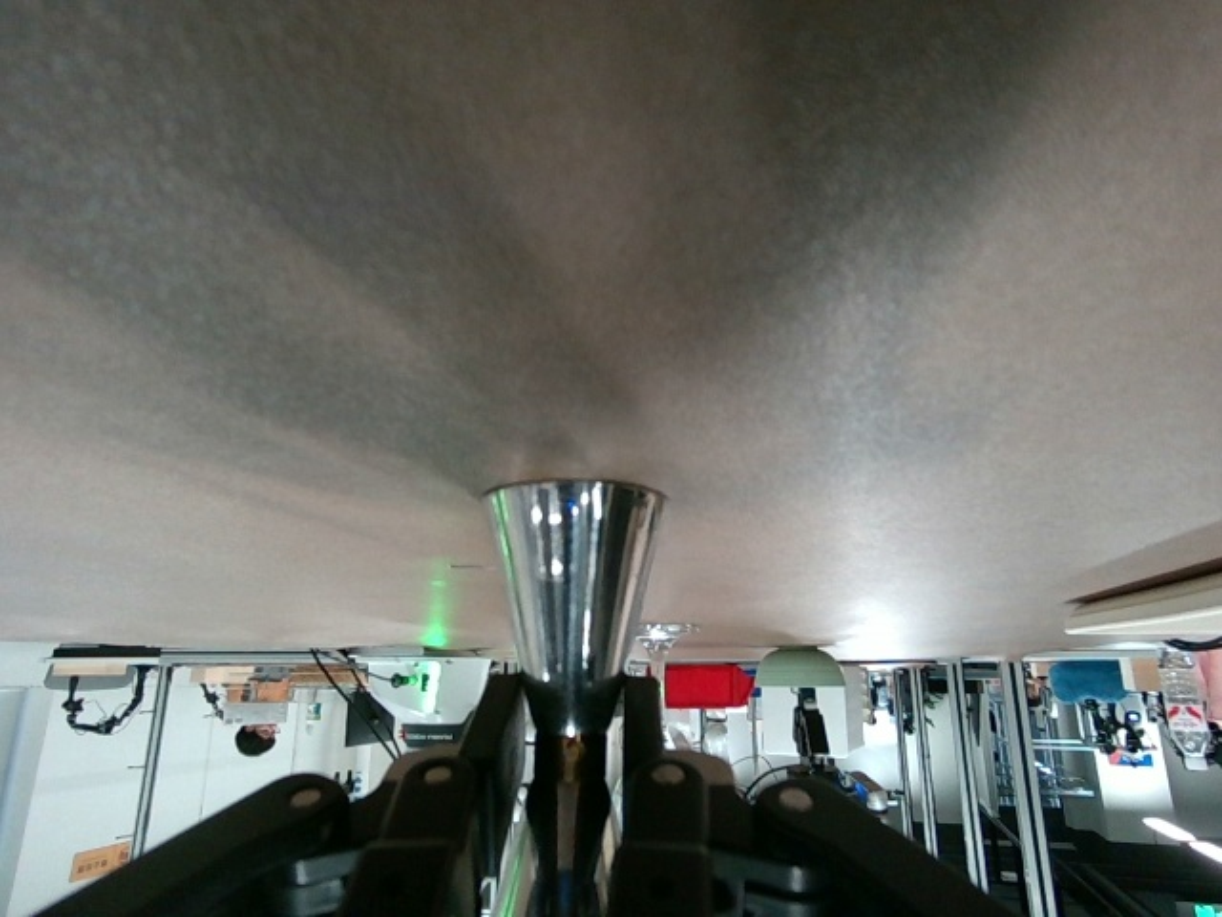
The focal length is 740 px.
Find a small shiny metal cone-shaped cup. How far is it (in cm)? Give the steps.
Location: (575, 539)
Edges: (574, 480), (574, 734)
Span in pixels = 734 − 480 = 254 px
Actual span ≈ 5.1 cm
Distance from the camera = focal length × actual span ÷ span in pixels = 740 × 5.1 ÷ 254 = 14.9 cm
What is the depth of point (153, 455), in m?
0.13
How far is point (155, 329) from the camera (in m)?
0.08
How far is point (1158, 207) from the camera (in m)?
0.06
